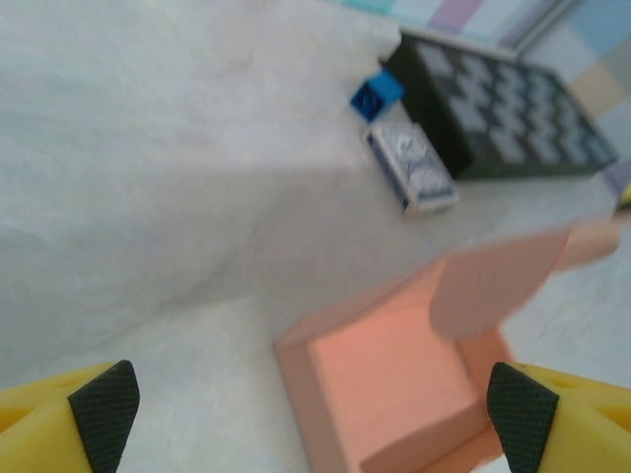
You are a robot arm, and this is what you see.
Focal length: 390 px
### How is the blue-white card pack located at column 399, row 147 positioned relative to the camera? Give its x, y, z in mm, where the axes are x right, y down, z forward.
[84, -84, 360]

